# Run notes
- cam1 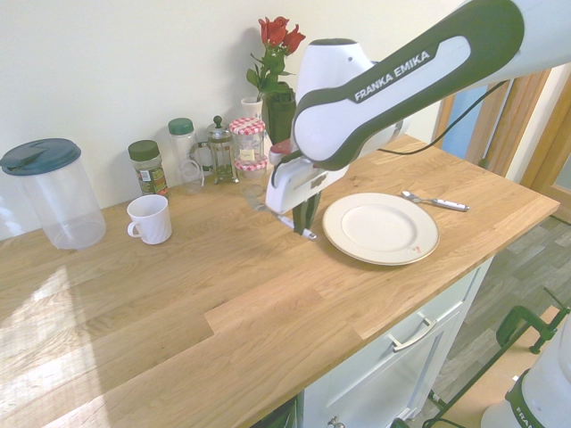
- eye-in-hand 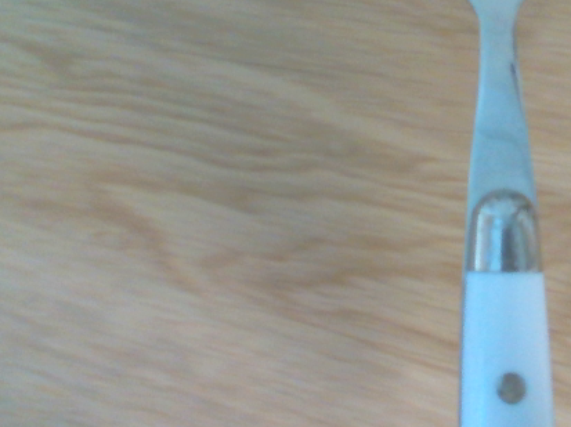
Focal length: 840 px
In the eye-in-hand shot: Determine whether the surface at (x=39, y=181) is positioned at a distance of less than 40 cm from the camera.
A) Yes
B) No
A
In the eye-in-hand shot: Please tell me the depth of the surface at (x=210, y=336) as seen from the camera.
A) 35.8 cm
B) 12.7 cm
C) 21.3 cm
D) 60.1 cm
C
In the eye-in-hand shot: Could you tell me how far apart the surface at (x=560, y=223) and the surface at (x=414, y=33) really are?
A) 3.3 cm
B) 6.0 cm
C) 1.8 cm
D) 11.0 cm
B
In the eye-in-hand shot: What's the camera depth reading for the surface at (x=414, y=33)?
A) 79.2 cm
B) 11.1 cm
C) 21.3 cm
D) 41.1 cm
C
